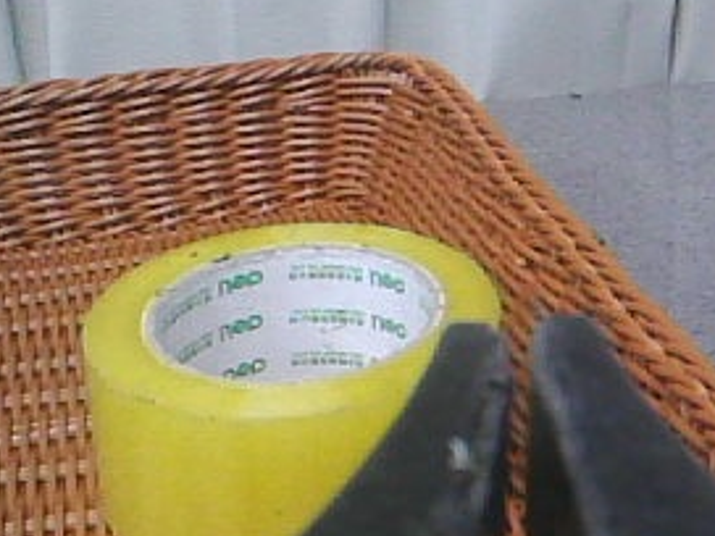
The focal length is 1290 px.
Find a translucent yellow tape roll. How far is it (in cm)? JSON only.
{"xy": [258, 356], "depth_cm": 39.6}
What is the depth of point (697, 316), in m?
0.482
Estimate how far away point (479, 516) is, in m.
0.076
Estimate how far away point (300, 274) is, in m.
0.391
